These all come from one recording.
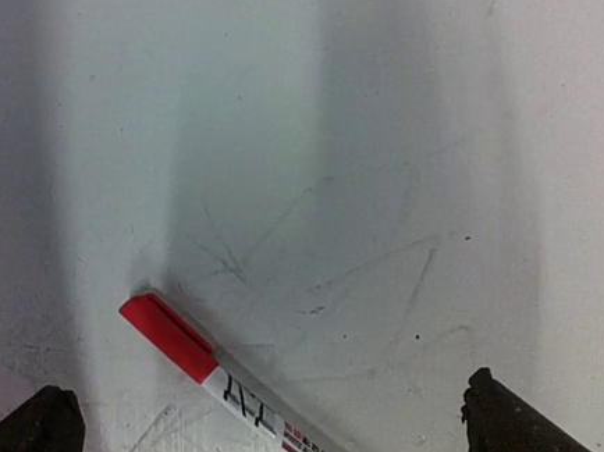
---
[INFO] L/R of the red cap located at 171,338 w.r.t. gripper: left
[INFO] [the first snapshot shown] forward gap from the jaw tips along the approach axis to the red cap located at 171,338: 6 cm
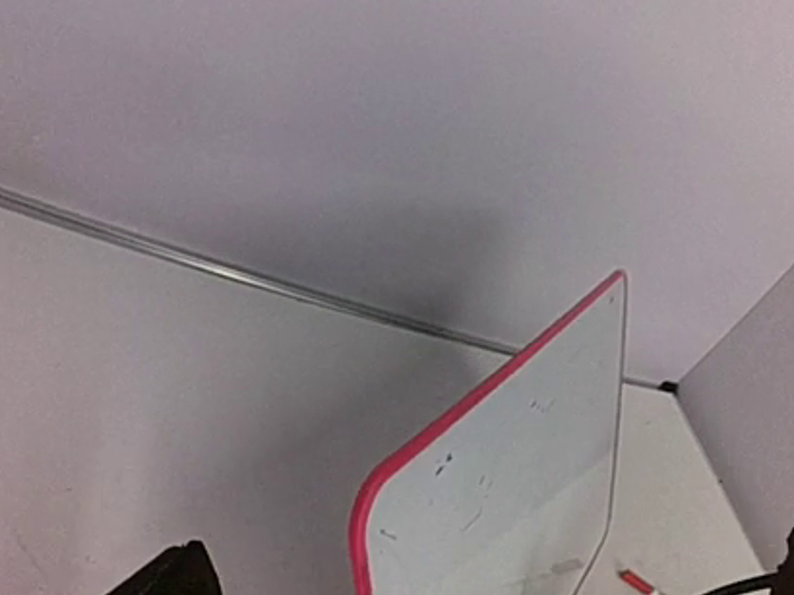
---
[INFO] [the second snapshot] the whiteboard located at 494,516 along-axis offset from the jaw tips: 20 cm
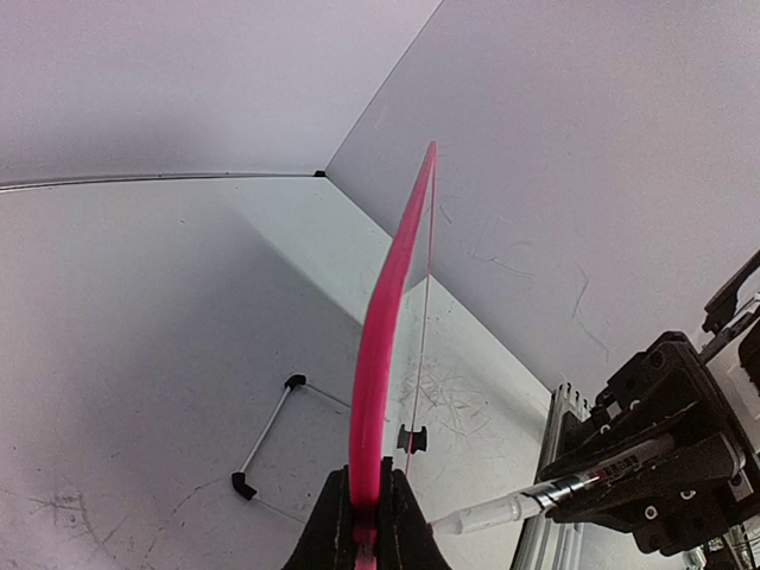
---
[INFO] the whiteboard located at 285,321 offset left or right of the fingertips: left: 10 cm
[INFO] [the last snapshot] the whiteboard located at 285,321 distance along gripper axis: 35 cm
